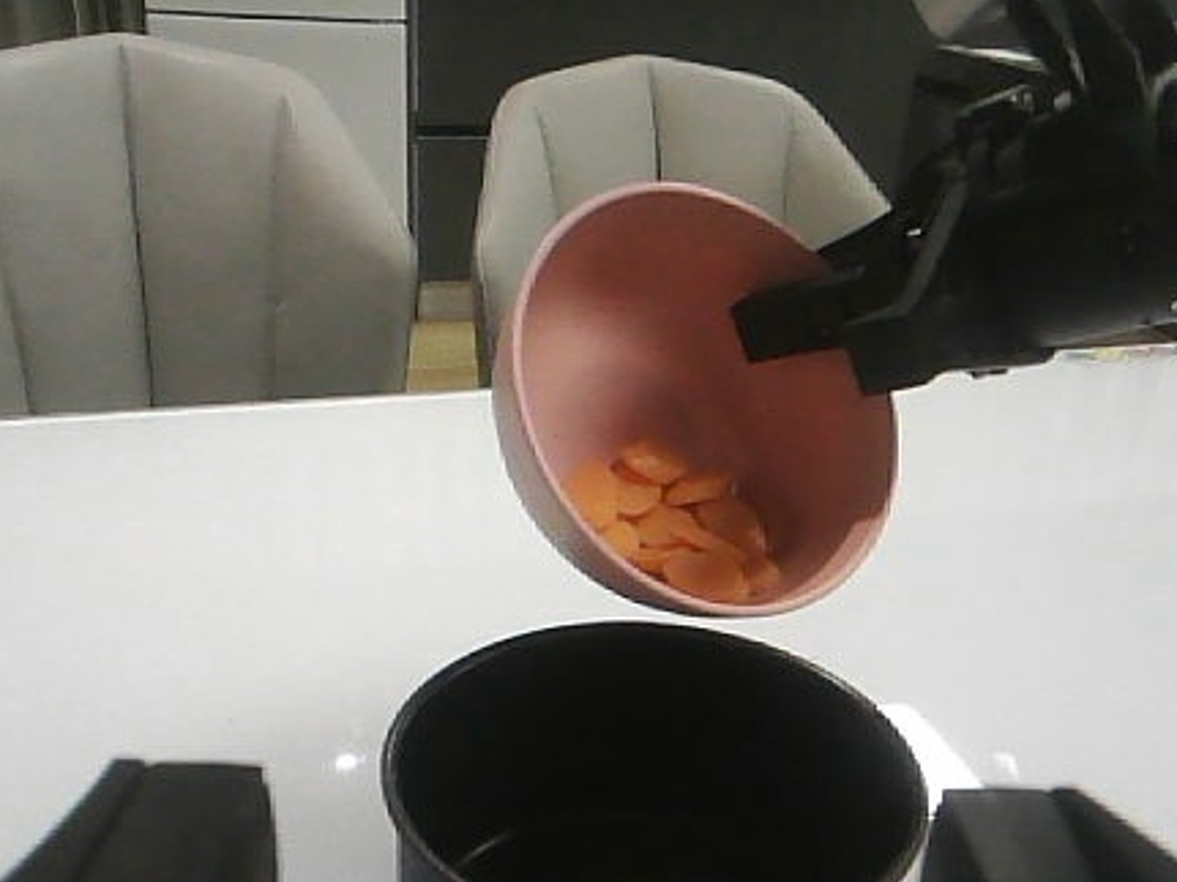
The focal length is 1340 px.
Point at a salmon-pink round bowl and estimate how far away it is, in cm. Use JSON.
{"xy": [618, 350], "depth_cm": 42.9}
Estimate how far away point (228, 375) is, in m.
1.295
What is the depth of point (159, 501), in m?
0.757
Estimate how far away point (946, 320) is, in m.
0.372
